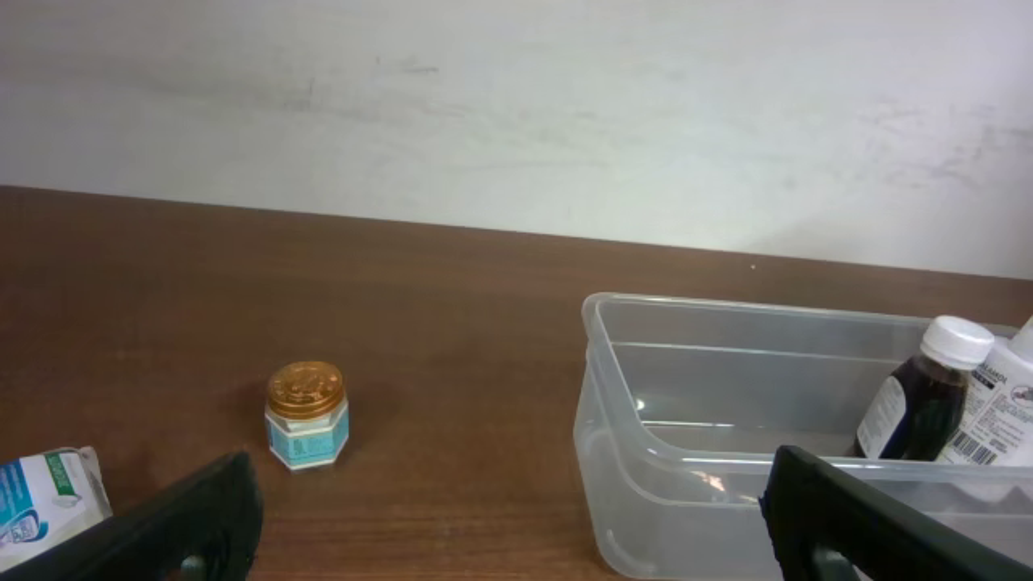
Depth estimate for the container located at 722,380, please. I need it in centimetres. 35.0 centimetres.
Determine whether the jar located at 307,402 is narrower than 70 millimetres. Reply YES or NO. YES
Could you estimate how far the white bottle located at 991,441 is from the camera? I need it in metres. Its depth is about 0.326 metres.
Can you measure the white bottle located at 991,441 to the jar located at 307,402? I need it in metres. About 0.413 metres.
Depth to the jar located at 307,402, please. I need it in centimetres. Roughly 27.6 centimetres from the viewpoint.
